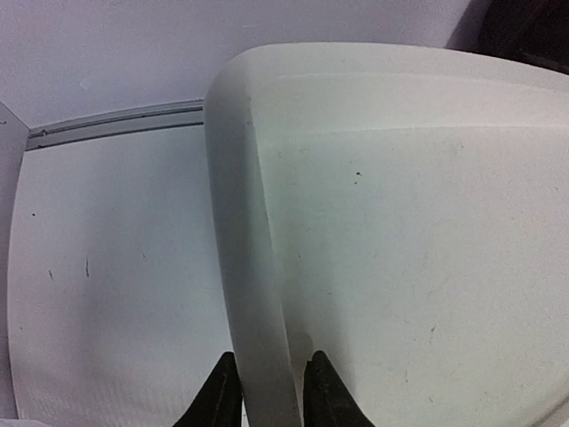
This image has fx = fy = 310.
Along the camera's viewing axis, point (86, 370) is 0.288 meters out.
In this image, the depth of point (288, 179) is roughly 0.117 meters.
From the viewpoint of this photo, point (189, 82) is 0.373 meters away.
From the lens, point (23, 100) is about 0.323 meters away.
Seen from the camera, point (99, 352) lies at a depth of 0.297 meters.
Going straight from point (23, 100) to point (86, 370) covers 0.391 meters.
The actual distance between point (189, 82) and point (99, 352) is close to 0.366 meters.
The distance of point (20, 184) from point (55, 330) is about 0.228 meters.
